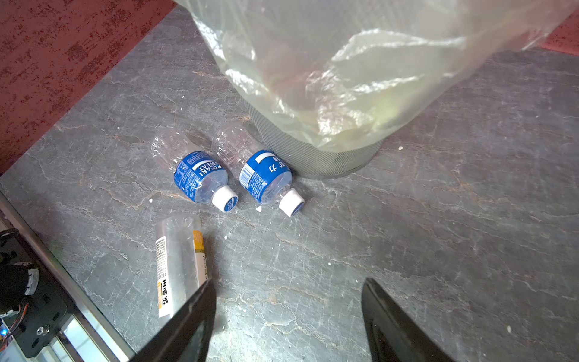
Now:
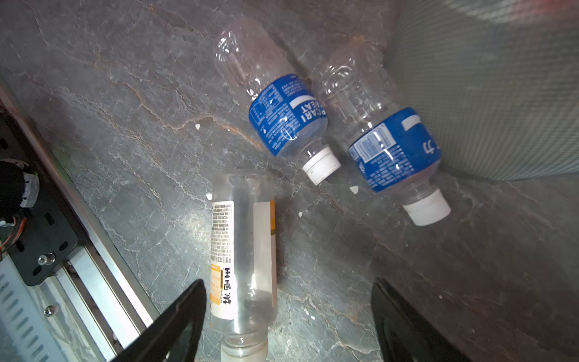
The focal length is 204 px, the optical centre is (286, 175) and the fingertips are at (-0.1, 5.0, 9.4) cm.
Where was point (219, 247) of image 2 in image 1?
[159, 268]
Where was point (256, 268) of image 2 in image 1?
[185, 275]
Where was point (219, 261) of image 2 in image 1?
[159, 278]
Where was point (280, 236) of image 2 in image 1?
[213, 257]
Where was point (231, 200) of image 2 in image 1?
[164, 235]
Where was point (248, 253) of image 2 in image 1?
[178, 266]
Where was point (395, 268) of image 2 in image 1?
[295, 254]
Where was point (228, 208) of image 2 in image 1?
[162, 241]
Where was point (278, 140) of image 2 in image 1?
[190, 191]
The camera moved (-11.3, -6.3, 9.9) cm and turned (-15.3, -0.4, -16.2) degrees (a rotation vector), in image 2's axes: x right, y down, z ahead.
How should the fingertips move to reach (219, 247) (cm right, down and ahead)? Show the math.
Same point in image 1: (159, 268)
Lens distortion: small
Without the rotation = (159, 268) rotated by (15.3, 0.4, 16.2) degrees = (156, 173)
Shift in y = 173 − 247 = -74 px
Pixels from centre = 173 − 175 = -2 px
Depth = (focal length × move down − pixels from centre × move ahead) ÷ shift = (204 × (-6.3) − (-2) × 9.9) ÷ (-74) = (-1285.2 − (-19.8)) ÷ (-74) = -1265.4 ÷ (-74) = 17.1 cm
Right of the camera ≈ -5.6 cm
Down from the camera ≈ 5.6 cm
Offset = (right, down, depth) − fingertips = (-5.6, 5.6, 17.1) − (-0.1, 5.0, 9.4) = (-5.5, 0.6, 7.7) cm
Between the fingers? no
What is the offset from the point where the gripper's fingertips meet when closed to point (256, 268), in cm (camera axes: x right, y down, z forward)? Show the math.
Same point in image 1: (185, 275)
Lens distortion: small
Without the rotation = (185, 275) rotated by (15.3, 0.4, 16.2) degrees = (179, 186)
Shift in y = 186 − 268 = -82 px
Pixels from centre = 186 − 175 = 11 px
Depth = (focal length × move down − pixels from centre × move ahead) ÷ shift = (204 × (-6.3) − 11 × 9.9) ÷ (-82) = (-1285.2 − 108.9) ÷ (-82) = -1394.1 ÷ (-82) = 17.0 cm
Right of the camera ≈ -2.5 cm
Down from the camera ≈ 7.3 cm
Offset = (right, down, depth) − fingertips = (-2.5, 7.3, 17.0) − (-0.1, 5.0, 9.4) = (-2.4, 2.3, 7.6) cm
Between the fingers? no
